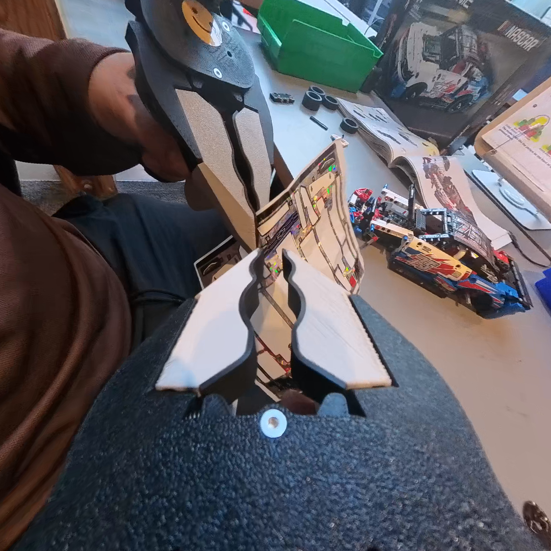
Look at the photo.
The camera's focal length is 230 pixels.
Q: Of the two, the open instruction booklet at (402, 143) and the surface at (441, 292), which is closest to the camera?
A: surface at (441, 292)
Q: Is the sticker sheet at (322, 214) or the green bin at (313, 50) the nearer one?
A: sticker sheet
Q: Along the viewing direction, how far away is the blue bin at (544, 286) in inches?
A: 17.2
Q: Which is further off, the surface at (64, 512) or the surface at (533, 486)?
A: surface at (533, 486)
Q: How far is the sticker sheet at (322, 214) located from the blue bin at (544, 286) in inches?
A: 21.2
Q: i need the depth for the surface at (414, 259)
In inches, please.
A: 13.1
